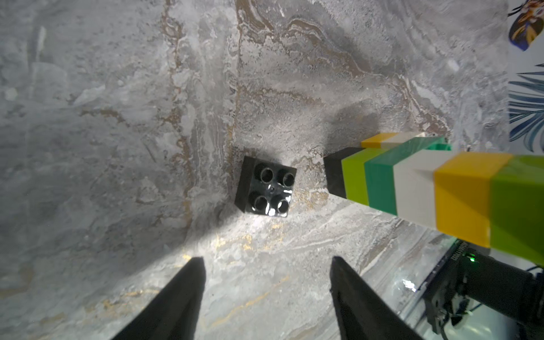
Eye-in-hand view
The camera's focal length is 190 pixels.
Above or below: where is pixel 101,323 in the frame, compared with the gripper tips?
below
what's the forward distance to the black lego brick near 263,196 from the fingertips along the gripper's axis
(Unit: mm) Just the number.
30
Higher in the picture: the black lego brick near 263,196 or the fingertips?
the black lego brick near 263,196
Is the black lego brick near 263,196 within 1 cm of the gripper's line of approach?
no
